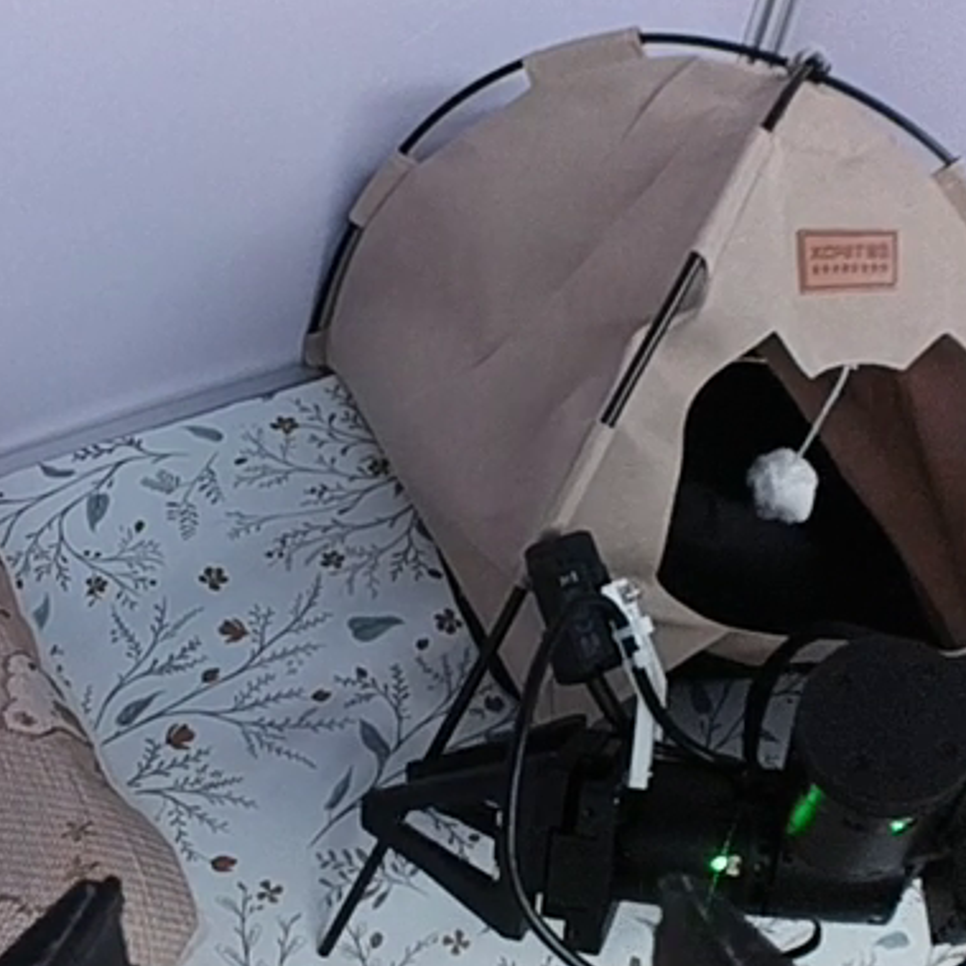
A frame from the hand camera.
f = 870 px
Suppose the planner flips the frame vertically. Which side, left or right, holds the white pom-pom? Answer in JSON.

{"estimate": "right"}

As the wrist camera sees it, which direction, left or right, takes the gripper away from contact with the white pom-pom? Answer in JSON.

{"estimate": "left"}

